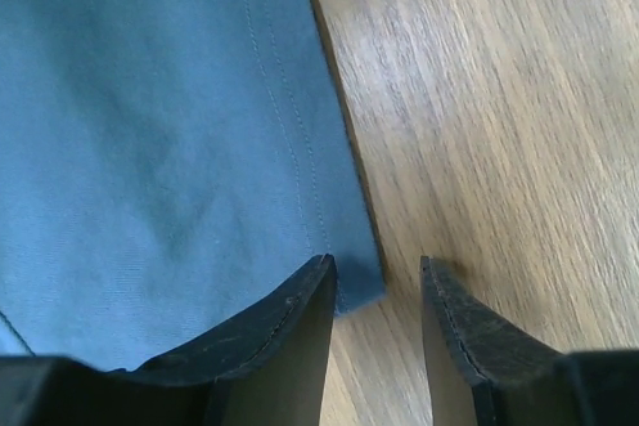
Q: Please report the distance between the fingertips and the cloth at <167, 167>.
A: 78 mm
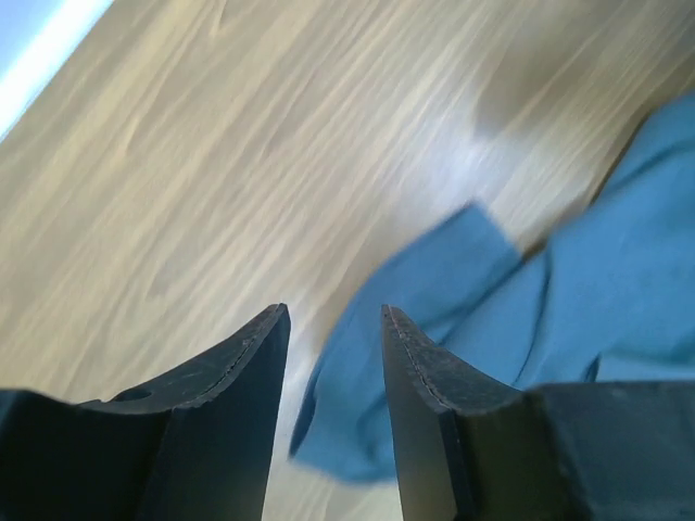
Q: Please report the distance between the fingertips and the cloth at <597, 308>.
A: 173 mm
